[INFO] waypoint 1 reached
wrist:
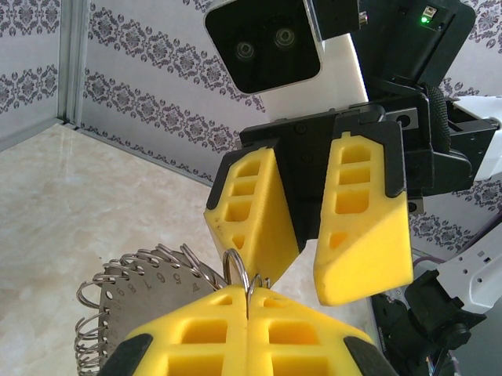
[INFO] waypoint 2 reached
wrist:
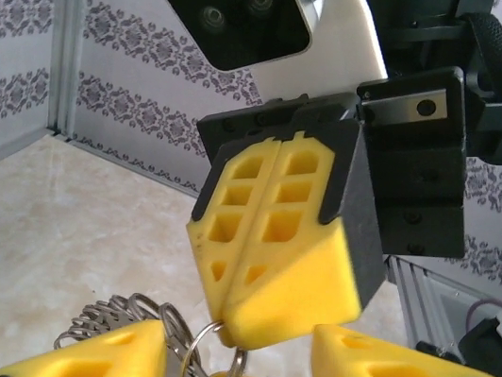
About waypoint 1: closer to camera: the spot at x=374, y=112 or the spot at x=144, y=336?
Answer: The spot at x=144, y=336.
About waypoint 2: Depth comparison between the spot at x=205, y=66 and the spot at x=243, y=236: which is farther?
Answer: The spot at x=205, y=66.
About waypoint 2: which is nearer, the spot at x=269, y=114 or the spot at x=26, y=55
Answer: The spot at x=269, y=114.
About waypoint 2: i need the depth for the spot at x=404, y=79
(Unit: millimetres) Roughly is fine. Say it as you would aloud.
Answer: One hundred thirty-five millimetres.
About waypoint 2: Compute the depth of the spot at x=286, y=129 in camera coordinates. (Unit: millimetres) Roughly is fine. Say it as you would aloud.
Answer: One hundred thirty millimetres.
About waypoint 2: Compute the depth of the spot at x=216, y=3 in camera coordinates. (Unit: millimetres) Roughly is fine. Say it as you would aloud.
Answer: One hundred twenty-two millimetres.
